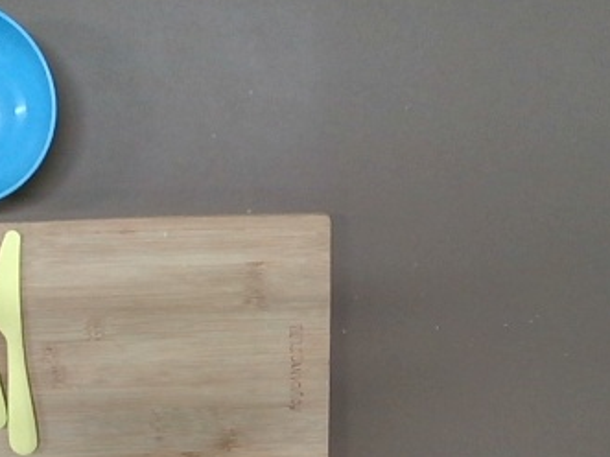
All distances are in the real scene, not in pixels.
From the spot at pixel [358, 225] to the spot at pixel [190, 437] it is 21 cm.
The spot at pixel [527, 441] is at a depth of 61 cm.
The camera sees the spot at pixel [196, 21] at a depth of 53 cm.
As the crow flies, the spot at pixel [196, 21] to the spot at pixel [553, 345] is 38 cm.
